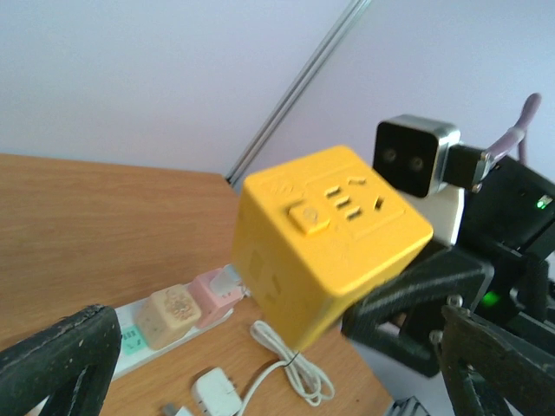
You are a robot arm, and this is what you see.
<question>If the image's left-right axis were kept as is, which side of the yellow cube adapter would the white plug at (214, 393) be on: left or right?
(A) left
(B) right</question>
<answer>A</answer>
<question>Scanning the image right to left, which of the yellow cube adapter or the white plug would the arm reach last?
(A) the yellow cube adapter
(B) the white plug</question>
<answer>B</answer>
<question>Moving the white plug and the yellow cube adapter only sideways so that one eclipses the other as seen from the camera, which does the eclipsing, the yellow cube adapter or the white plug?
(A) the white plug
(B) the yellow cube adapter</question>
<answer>B</answer>
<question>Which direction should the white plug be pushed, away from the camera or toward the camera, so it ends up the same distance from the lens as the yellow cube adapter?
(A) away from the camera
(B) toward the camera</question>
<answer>B</answer>
